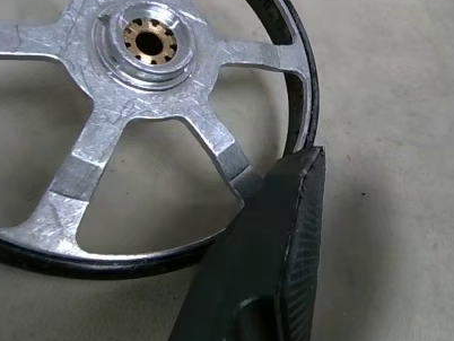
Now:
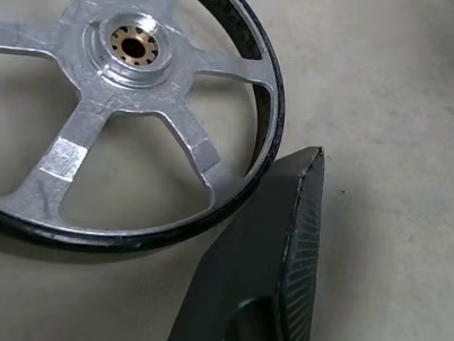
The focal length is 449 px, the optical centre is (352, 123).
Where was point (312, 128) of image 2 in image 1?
[330, 126]
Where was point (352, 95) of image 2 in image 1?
[371, 94]
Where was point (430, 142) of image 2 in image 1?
[451, 146]
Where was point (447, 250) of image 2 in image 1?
out of view
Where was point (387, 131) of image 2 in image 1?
[408, 132]
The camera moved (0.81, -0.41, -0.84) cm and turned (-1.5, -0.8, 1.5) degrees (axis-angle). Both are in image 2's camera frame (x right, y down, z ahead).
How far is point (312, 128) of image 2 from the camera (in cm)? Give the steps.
Same point in image 1: (330, 126)
Lens distortion: small
Corrected for the turn = (330, 126) rotated by (1.5, 0.8, -1.5) degrees = (336, 115)
Parallax in x = 336 - 312 = 24 px
Pixels from centre = 336 - 352 = -16 px
Depth = (focal length × move right - pixels from centre × move ahead) / parallax = (449 × 0.81 - (-16) × (-0.84)) / 24 = (363.69 - 13.44) / 24 = 350.25 / 24 = 14.6 cm
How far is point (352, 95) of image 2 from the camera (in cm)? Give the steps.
Same point in image 1: (371, 94)
Lens distortion: small
Corrected for the turn = (371, 94) rotated by (1.5, 0.8, -1.5) degrees = (376, 82)
Parallax in x = 376 - 352 = 24 px
Pixels from centre = 376 - 352 = 24 px
Depth = (focal length × move right - pixels from centre × move ahead) / parallax = (449 × 0.81 - 24 × (-0.84)) / 24 = (363.69 - (-20.16)) / 24 = 383.85 / 24 = 16.0 cm
